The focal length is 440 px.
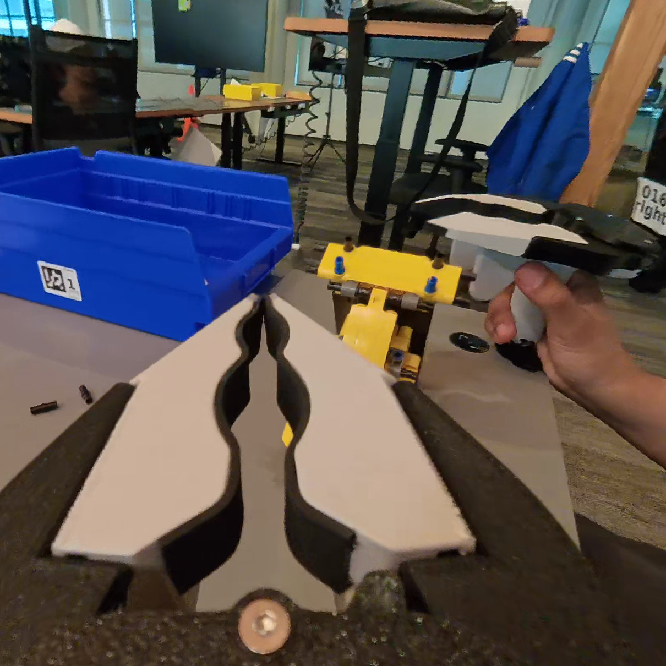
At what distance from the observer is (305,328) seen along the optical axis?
0.375 feet

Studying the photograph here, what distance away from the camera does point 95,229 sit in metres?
0.311

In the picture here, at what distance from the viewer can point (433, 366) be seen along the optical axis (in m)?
0.383

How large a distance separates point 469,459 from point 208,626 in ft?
0.170

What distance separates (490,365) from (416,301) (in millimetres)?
190

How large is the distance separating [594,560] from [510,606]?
33.2 centimetres

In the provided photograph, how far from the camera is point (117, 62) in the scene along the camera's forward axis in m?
1.732

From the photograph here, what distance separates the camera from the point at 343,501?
0.234 ft

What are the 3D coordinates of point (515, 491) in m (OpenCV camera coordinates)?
(0.029, 0.026, 0.078)

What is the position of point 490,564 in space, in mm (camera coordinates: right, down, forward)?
(21, 33, 66)

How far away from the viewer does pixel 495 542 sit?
2.72 inches

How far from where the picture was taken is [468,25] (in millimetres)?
1290

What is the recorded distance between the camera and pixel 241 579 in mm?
196

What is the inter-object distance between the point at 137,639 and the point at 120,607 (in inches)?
0.40

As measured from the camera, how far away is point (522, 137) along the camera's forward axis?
1705 mm

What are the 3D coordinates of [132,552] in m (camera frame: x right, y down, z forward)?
(-0.029, 0.031, 0.059)
